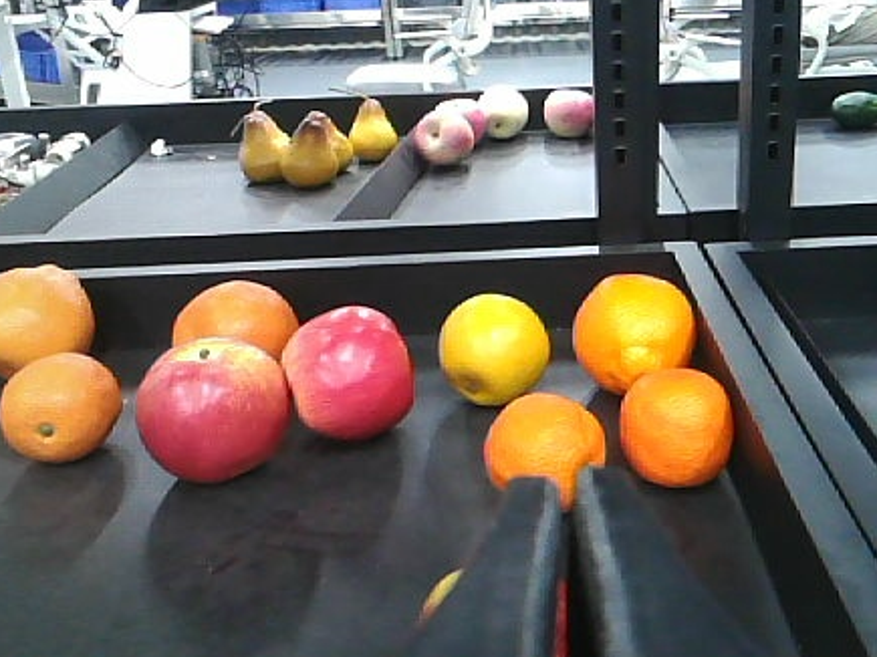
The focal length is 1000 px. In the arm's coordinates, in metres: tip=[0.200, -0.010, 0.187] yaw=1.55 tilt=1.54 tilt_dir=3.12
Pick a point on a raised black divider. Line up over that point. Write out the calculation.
Raised black divider: pixel (791, 456)
Where the gripper would land: below the picture
Error right in the picture ≈ 0.132 m
Error up in the picture ≈ 0.363 m
Picture right, in the arm's axes = (cos(yaw), sin(yaw)) = (cos(1.55), sin(1.55)) = (0.021, 1.000)
Picture up, in the arm's axes = (-sin(yaw), cos(yaw)) = (-1.000, 0.021)
Move = error right × picture right + error up × picture up = 0.132 × (0.021, 1.000) + 0.363 × (-1.000, 0.021) = (-0.360, 0.140) m
Target = tip + move = (0.200, -0.010) + (-0.360, 0.140) = (-0.160, 0.130) m
Distance to move = √((-0.360)² + 0.140²) = 0.386 m
Already lined up (within 0.02 m)? 0.386 ≥ 0.02, so no
